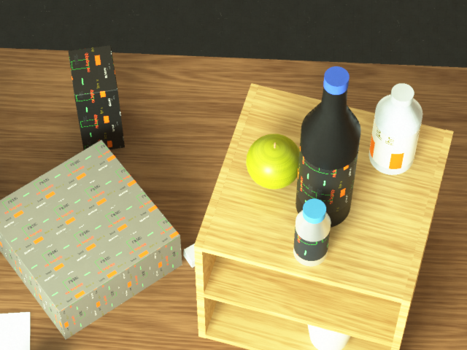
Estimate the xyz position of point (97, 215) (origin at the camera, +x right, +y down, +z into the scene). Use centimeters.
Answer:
(-20.9, 6.2, 212.9)

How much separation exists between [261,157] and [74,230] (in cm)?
38.1

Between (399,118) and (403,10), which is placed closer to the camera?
(399,118)

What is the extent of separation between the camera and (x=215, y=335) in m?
2.116

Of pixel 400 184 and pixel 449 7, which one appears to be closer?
pixel 400 184

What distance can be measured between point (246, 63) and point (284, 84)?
8.0 cm

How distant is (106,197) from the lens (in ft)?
7.040

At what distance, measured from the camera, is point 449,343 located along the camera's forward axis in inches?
83.53

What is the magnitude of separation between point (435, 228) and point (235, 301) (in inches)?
16.13

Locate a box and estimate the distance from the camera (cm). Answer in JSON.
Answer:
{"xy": [96, 96], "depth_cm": 217.4}

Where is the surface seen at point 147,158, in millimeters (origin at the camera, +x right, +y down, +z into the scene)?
(-143, -27, 2299)

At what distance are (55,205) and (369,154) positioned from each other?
19.95 inches

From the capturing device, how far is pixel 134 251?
2.095m

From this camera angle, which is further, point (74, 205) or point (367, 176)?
point (74, 205)

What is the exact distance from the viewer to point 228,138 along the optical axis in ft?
7.612

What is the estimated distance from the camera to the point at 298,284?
200.7 cm

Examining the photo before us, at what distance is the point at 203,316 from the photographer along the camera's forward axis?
206.1 cm

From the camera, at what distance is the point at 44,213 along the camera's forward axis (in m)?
2.131
